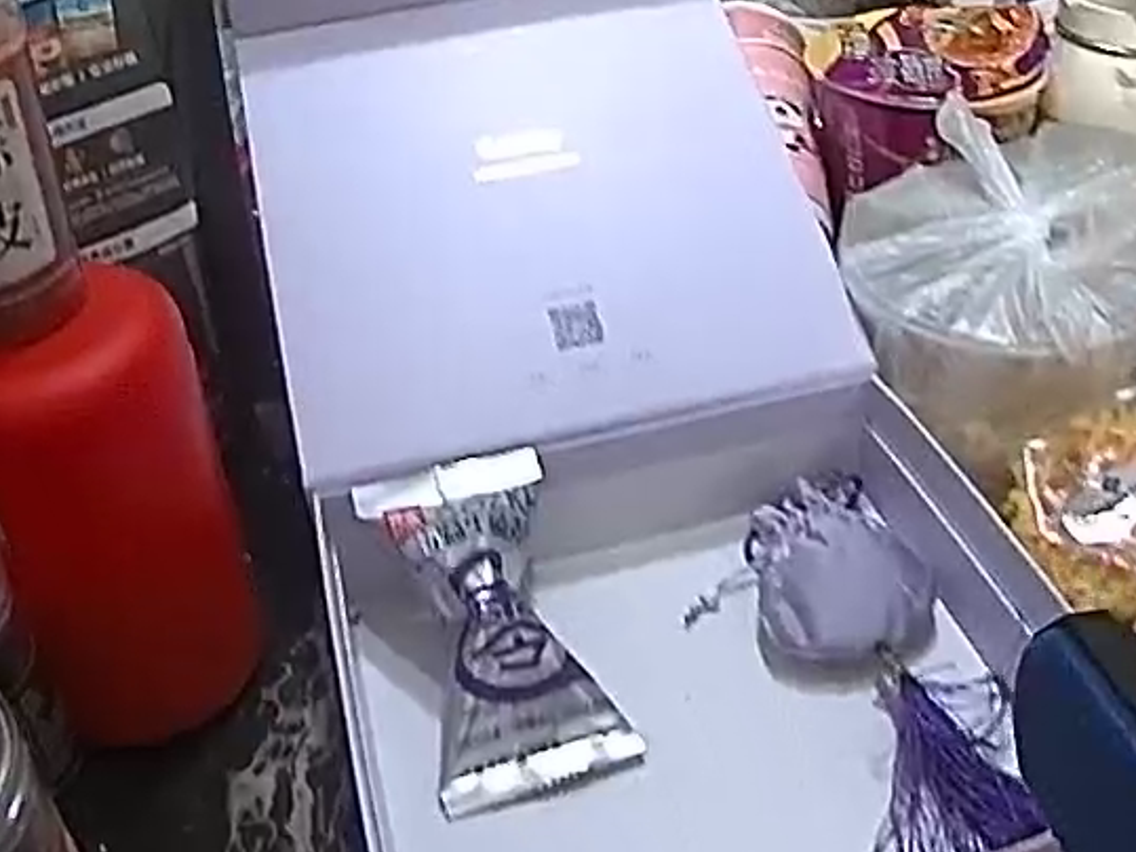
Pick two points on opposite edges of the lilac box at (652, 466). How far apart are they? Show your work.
True span ≈ 22.7 cm
Opposite edges: (319, 525), (913, 420)
Apparent span = sqrt((913 - 319)^2 + (525 - 420)^2) = 603 px
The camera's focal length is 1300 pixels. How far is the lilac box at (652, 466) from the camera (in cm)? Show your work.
Distance = focal length * true span / apparent span = 1300 * 22.7 / 603 = 48.9 cm
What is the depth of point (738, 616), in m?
0.453
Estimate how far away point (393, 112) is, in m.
0.550
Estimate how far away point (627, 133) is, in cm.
54.3
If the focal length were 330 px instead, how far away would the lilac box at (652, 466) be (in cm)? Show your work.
Distance = focal length * true span / apparent span = 330 * 22.7 / 603 = 12.4 cm
